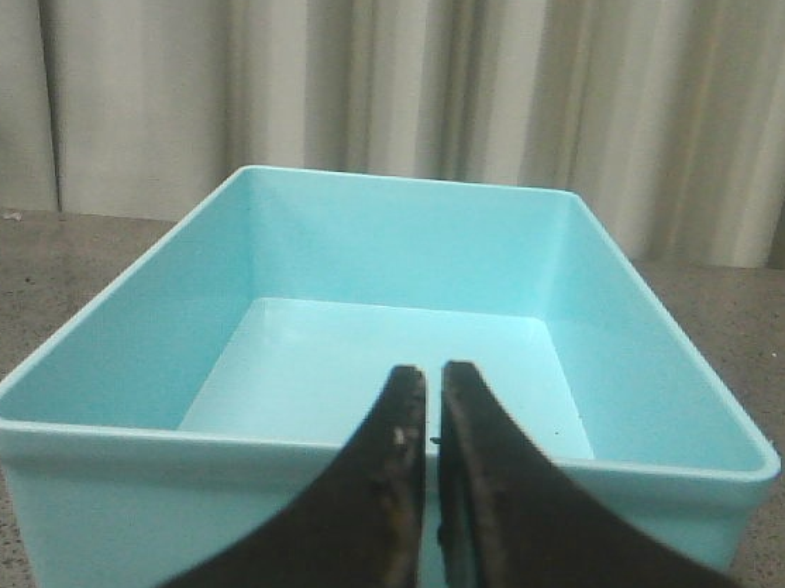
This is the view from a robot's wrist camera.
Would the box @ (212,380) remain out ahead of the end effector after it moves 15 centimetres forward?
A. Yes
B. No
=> A
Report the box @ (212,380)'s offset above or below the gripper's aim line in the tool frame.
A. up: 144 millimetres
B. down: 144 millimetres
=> B
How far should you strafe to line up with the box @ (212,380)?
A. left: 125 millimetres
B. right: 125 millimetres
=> A
